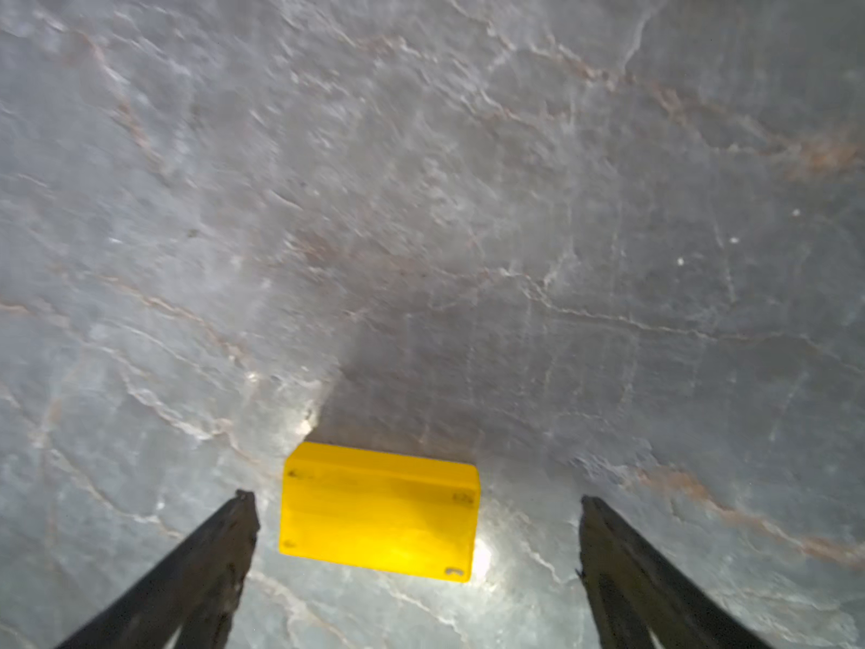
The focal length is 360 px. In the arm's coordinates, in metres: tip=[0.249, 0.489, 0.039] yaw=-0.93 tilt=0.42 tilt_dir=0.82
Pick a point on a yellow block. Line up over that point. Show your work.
Yellow block: at (378, 509)
Going straight down, the gripper lands at: (411, 509)
Gap right in the image ≈ -0.009 m
Gap up in the image ≈ -0.001 m
Image right, in the arm's axes = (cos(yaw), sin(yaw)) = (cos(-0.93), sin(-0.93)) = (0.598, -0.802)
Image up, in the arm's axes = (-sin(yaw), cos(yaw)) = (0.802, 0.598)
Move = gap right × image right + gap up × image up = -0.009 × (0.598, -0.802) + (-0.001) × (0.802, 0.598) = (-0.006, 0.007) m
New position = tip + move = (0.249, 0.489) + (-0.006, 0.007) = (0.243, 0.496) m
Distance to move = √((-0.006)² + 0.007²) = 0.009 m
Lined up already (within 0.02 m)? 0.009 < 0.02, so yes
